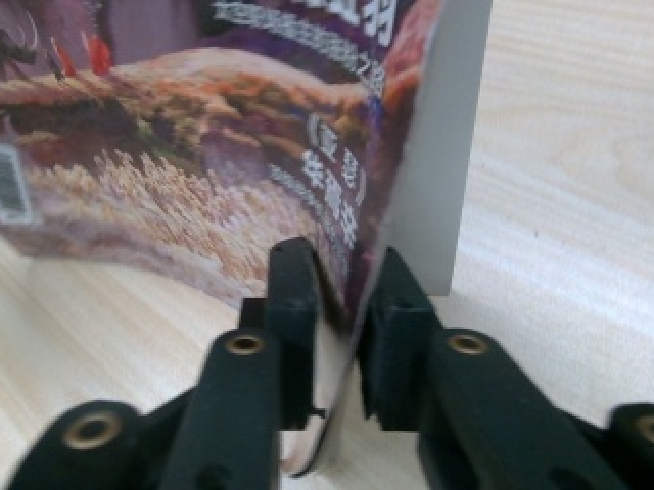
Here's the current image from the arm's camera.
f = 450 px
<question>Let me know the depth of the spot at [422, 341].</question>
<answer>approx. 3 in</answer>
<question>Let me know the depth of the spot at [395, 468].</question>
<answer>approx. 5 in</answer>
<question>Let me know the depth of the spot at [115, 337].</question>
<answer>approx. 7 in</answer>
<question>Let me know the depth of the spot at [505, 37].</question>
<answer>approx. 8 in</answer>
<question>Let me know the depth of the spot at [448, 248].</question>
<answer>approx. 5 in</answer>
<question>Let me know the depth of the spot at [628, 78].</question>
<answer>approx. 7 in</answer>
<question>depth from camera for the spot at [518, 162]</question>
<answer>approx. 7 in</answer>
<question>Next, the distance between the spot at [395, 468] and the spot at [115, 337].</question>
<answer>approx. 4 in</answer>
